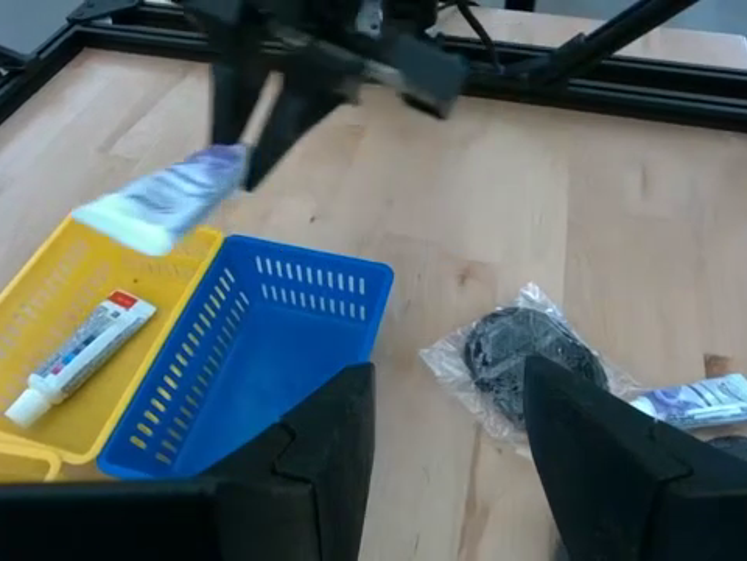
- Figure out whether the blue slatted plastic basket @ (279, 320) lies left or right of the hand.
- left
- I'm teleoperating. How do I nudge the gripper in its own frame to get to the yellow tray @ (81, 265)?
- left by 23cm, down by 5cm, forward by 23cm
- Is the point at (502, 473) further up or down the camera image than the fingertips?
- down
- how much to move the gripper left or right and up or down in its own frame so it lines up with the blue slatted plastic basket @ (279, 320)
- left by 9cm, down by 8cm
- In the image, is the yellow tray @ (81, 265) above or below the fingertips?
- above
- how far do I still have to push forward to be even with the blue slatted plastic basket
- 22cm
